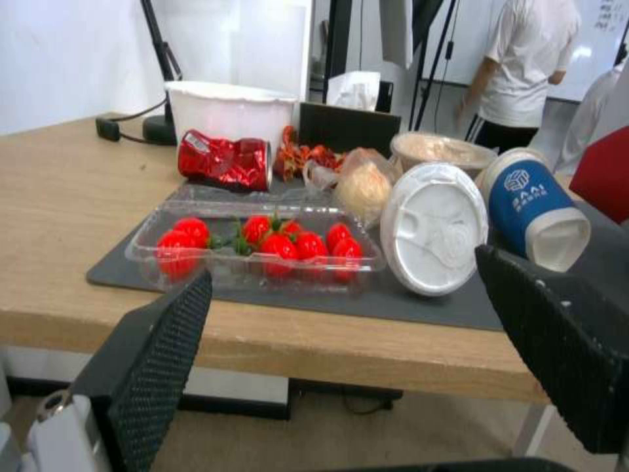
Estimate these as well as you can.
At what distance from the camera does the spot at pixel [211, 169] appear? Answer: Its depth is about 42.0 cm.
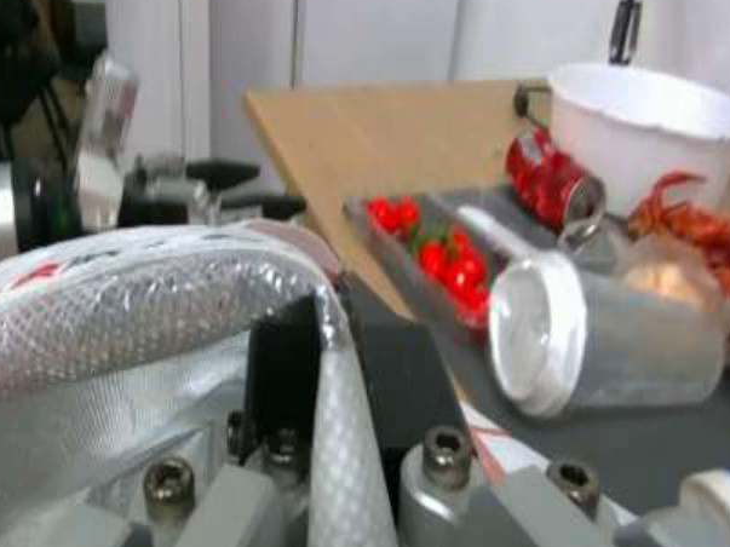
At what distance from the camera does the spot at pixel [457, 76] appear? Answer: Its depth is about 152.4 cm.
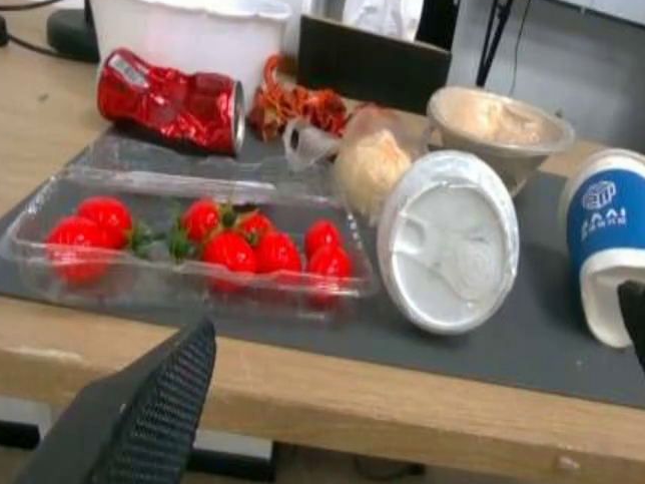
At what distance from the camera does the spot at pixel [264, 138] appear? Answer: Its depth is about 51.7 cm.
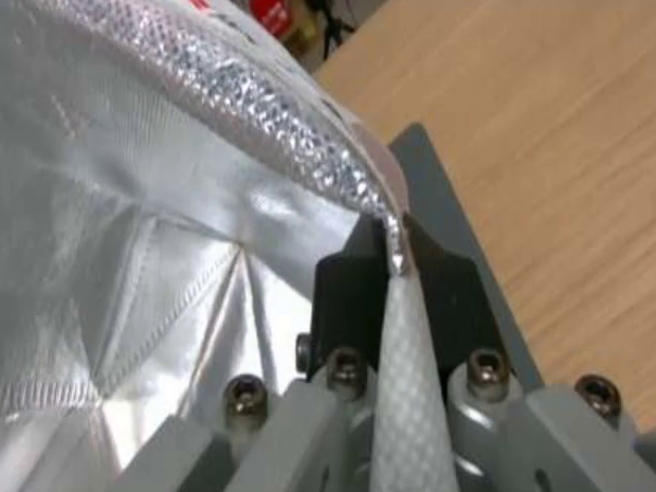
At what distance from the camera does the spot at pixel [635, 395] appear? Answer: Its depth is about 29.4 cm.
